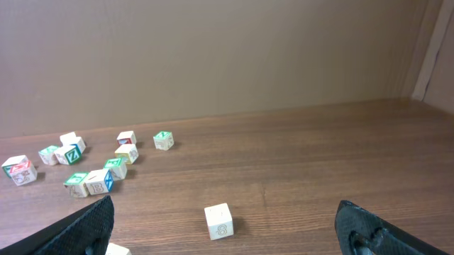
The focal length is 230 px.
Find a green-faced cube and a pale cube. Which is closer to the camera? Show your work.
Green-faced cube: pixel (163, 138), depth ≈ 48.4 cm
Pale cube: pixel (220, 222), depth ≈ 27.9 cm
Comparison: 27.9 < 48.4
Closer to the camera: pale cube
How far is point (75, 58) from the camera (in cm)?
54.7
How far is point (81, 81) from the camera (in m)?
0.572
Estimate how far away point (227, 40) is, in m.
0.551
